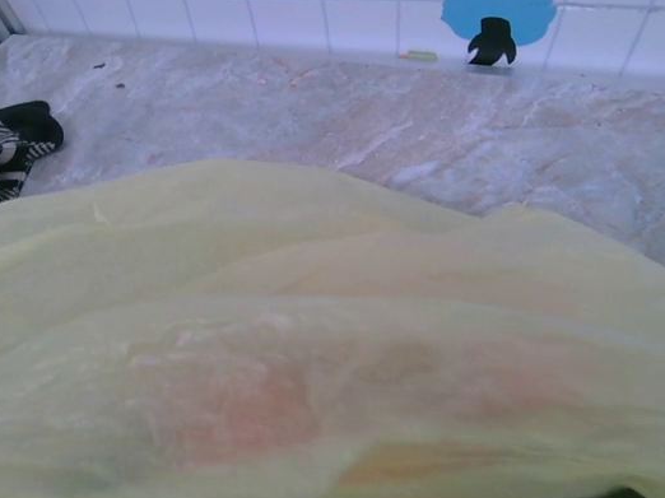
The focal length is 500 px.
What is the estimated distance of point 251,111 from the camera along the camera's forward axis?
0.42 meters

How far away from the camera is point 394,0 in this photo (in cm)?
44.0

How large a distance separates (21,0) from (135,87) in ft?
0.83

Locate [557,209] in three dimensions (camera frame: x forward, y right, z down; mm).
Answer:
(319, 143, -25)

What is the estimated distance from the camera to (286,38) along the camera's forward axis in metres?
0.50

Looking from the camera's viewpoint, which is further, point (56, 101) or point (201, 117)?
point (56, 101)

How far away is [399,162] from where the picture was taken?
363 millimetres

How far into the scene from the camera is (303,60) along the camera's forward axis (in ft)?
1.51

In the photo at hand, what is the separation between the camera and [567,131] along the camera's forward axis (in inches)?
14.24

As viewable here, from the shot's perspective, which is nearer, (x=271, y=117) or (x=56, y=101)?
(x=271, y=117)

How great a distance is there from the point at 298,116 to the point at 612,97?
0.792 feet

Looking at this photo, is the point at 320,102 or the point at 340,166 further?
the point at 320,102

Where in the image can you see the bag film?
(294, 377)

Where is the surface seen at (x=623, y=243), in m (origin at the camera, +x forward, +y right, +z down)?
(0.297, 0.173, -0.003)

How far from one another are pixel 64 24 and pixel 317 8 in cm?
32.9

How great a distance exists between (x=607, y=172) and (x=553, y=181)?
0.04 metres

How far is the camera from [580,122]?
366mm

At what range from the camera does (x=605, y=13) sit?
1.290 ft
